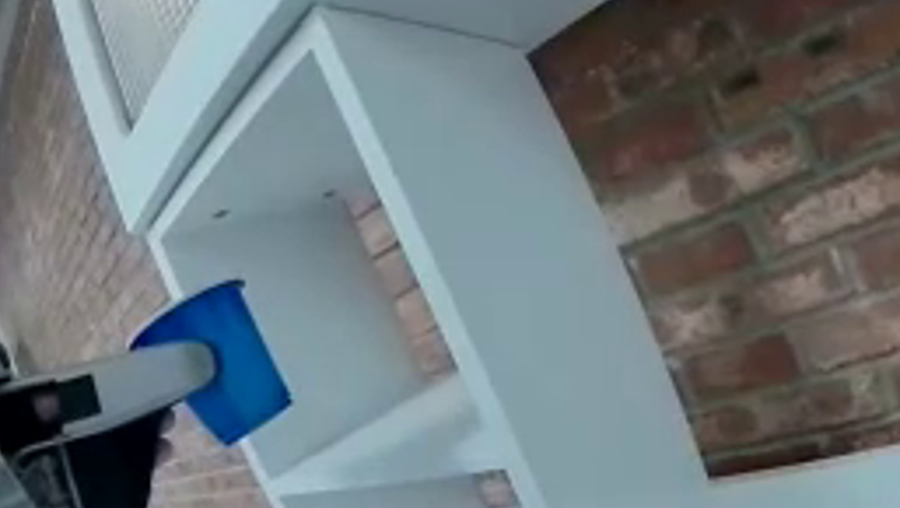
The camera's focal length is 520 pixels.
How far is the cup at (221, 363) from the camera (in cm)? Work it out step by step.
Physical span ≈ 8.0 cm
Opposite edges: (178, 301), (264, 424)
Apparent span = sqrt((264 - 178)^2 + (424 - 301)^2) = 150 px
Distance = focal length * physical span / apparent span = 520 * 8.0 / 150 = 27.7 cm
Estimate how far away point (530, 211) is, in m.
0.336
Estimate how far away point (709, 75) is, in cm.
41.8
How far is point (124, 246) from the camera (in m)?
1.179
